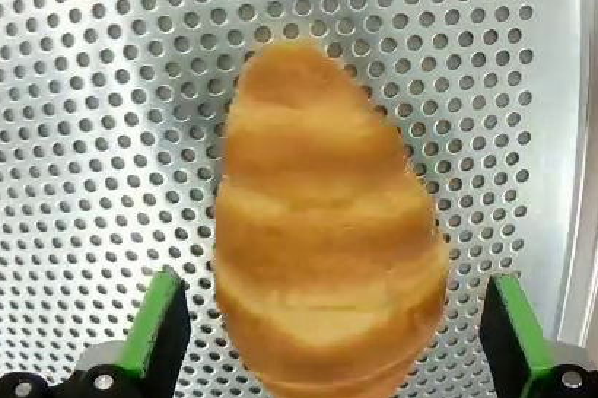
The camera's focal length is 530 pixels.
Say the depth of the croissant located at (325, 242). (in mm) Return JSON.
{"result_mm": 126}
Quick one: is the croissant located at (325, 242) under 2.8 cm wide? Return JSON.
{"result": false}
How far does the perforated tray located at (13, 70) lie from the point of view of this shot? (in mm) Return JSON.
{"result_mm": 148}
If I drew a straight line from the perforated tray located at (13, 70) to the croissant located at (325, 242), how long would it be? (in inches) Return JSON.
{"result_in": 4.5}
